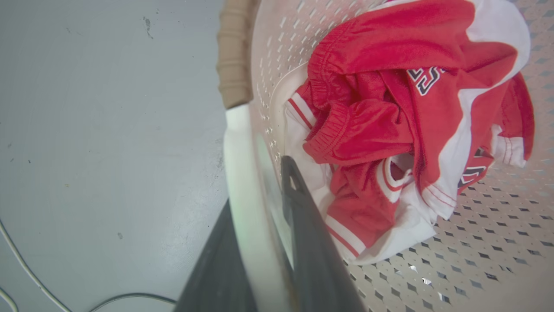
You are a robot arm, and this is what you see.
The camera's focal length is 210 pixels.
Operator: Work out which of the spot at pixel <67, 69> and the spot at pixel <445, 190> is closer to the camera.
Robot: spot at pixel <445, 190>
Operator: Tell me the distance from the camera to the spot at pixel <109, 171>. Measure in mm. Leave out the unit.
Robot: 411
Operator: Distance of the spot at pixel <50, 233> from the lens (mm)? Leave out the unit.
Robot: 415
Operator: From where this photo was taken, how far away is the spot at pixel <99, 83> (mm)? Leave out the unit.
Robot: 391
